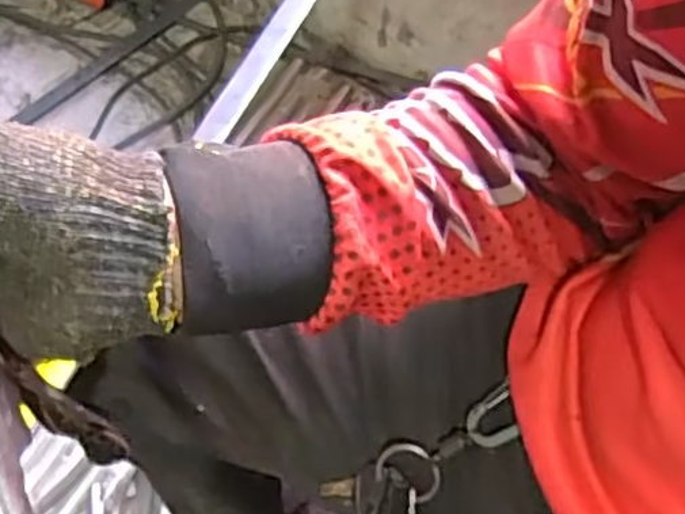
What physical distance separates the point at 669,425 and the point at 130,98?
2.887ft

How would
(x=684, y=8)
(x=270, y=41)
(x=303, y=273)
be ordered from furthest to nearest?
(x=270, y=41)
(x=303, y=273)
(x=684, y=8)

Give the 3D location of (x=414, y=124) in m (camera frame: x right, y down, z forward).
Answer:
(0.029, -0.056, 0.347)

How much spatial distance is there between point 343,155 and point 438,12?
0.61 metres

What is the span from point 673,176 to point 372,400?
0.649ft

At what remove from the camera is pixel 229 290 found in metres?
0.30

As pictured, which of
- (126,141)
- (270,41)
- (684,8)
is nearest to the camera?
(684,8)

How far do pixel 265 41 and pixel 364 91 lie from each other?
0.50 m

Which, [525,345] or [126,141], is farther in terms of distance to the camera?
[126,141]

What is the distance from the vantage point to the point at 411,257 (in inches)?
13.13

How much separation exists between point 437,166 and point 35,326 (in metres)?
0.17

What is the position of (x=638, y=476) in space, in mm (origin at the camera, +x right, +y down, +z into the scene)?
(108, 81, 341)

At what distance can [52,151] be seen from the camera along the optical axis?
0.26m

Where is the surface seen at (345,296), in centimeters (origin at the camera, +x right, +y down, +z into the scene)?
(0.0, 1.5, 32.6)

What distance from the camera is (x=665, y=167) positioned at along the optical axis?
33.8cm

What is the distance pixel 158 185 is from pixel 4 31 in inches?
37.29

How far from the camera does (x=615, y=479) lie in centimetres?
35.6

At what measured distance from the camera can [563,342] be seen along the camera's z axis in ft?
1.28

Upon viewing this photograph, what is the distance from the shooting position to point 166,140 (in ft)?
3.38

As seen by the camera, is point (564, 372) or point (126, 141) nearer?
point (564, 372)

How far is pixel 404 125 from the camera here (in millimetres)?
348

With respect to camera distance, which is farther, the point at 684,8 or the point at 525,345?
the point at 525,345

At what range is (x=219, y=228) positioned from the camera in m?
0.29
